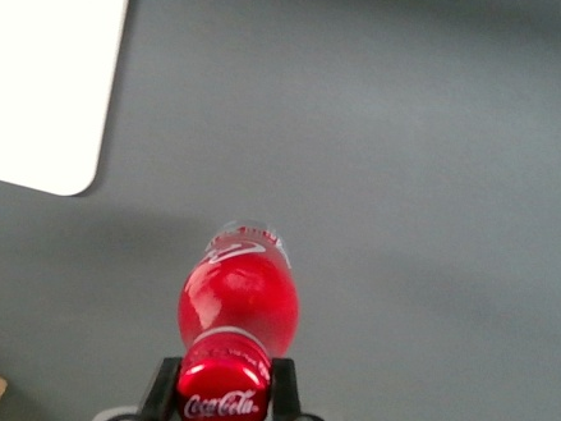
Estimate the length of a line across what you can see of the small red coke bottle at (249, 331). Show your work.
True size ≈ 4.7 cm
Endpoints: (180, 331), (294, 331)
Apparent size = 294 - 180 = 114 px
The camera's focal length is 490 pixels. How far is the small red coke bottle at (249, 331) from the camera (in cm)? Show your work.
Depth = focal length * true size / apparent size = 490 * 4.7 / 114 = 20.2 cm
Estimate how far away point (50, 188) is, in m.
0.536
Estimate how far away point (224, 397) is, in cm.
13.5
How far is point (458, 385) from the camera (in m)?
0.575
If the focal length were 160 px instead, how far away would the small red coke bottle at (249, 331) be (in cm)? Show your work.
Depth = focal length * true size / apparent size = 160 * 4.7 / 114 = 6.6 cm
